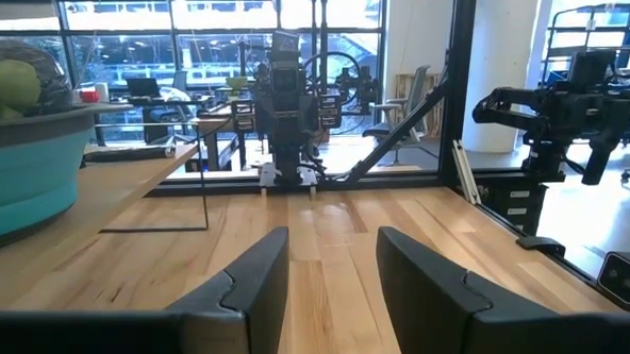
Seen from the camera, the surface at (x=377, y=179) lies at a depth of 796 mm.
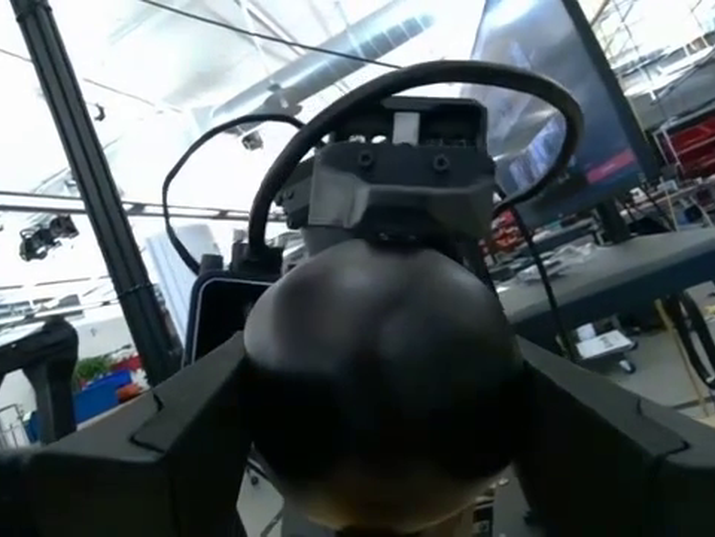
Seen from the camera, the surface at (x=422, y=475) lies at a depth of 79 mm.
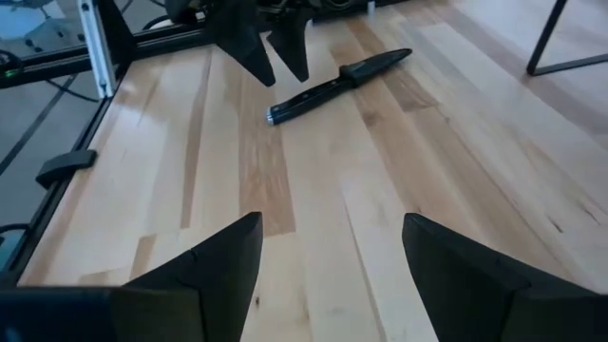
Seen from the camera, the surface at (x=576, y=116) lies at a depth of 282 mm.
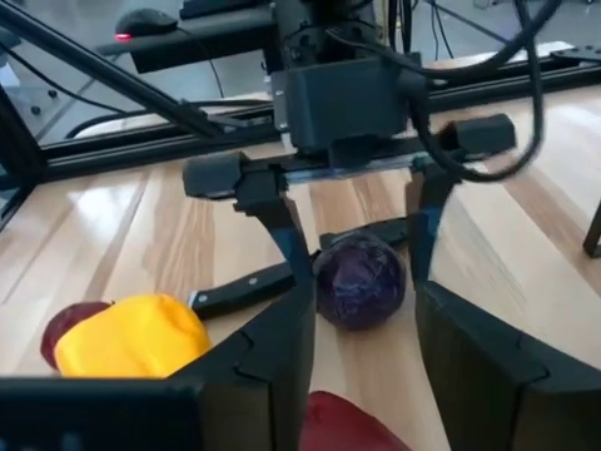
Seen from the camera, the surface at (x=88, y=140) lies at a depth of 539 mm.
